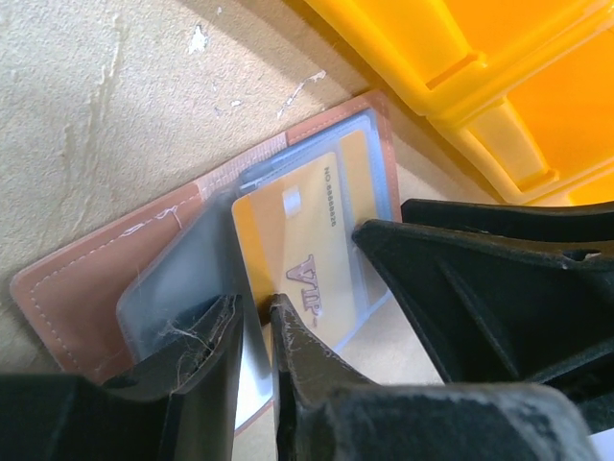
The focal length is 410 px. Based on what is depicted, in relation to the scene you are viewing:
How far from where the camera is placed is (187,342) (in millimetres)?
93

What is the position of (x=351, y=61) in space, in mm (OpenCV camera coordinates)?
(18, -70, 175)

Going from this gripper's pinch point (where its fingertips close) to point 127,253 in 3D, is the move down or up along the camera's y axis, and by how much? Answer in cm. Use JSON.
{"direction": "up", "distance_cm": 2.0}

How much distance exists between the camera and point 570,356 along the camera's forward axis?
132 millimetres

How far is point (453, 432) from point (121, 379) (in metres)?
0.06

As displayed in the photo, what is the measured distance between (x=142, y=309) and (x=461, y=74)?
139 millimetres

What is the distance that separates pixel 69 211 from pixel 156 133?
0.03m

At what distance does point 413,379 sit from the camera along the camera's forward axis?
0.916ft

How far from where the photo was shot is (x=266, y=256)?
6.07 inches

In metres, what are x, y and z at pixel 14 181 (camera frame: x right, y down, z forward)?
(-0.073, -0.012, 0.097)

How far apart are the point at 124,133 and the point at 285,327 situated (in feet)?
0.23

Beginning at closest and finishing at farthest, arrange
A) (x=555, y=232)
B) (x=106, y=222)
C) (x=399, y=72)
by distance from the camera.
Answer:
(x=106, y=222) < (x=399, y=72) < (x=555, y=232)

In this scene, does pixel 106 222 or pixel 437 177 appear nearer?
pixel 106 222

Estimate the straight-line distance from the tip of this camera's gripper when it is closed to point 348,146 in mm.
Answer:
79

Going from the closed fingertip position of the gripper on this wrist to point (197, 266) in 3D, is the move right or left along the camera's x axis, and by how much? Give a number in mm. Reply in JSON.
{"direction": "left", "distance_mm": 19}

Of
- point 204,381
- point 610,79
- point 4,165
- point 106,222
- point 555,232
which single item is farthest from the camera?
point 610,79

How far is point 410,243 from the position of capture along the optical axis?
0.544ft

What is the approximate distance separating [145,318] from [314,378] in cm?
7.5

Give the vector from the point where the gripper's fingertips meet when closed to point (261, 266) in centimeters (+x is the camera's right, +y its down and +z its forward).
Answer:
(0.2, -1.3, 0.6)

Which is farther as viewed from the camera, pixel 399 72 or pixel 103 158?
pixel 399 72

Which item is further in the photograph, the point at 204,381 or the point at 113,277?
the point at 113,277

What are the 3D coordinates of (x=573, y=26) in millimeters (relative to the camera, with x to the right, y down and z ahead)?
(90, -69, 146)

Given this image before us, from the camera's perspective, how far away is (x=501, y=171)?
8.81 inches

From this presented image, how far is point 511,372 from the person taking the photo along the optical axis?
5.73 inches

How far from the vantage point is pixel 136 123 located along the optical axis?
0.381 ft

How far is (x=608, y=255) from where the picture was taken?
0.12 m

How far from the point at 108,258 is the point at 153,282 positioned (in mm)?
17
